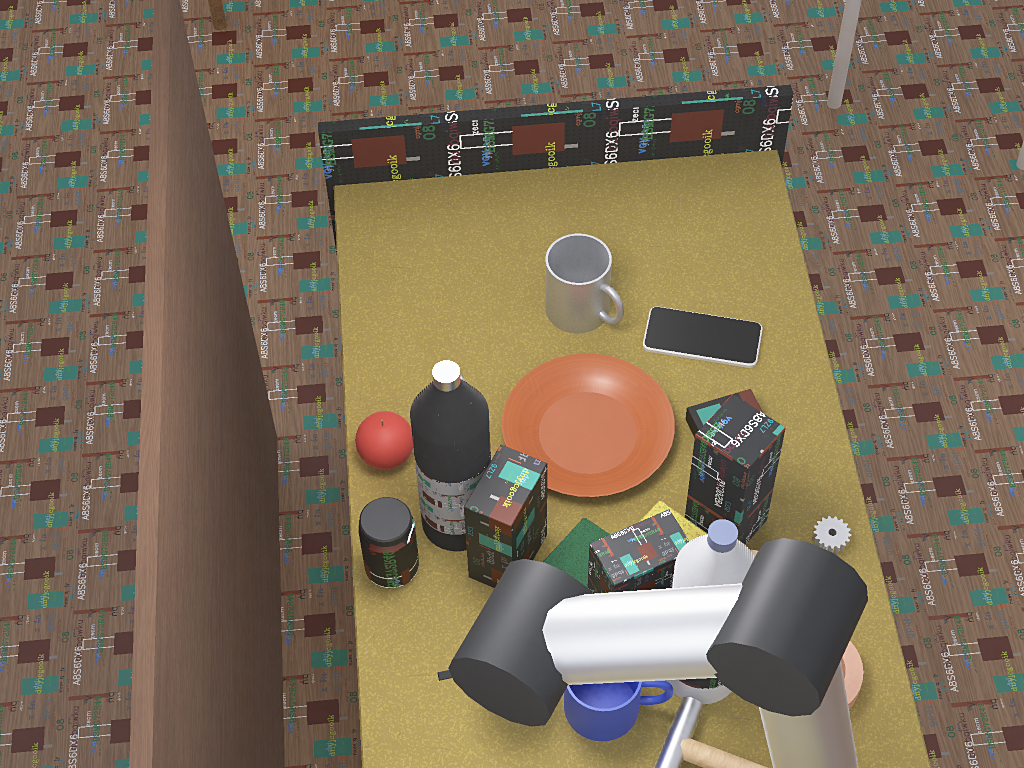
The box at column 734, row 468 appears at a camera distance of 196 cm.
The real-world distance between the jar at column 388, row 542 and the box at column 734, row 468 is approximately 40 cm.
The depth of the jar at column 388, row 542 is 200 cm.
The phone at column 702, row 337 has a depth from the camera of 229 cm.
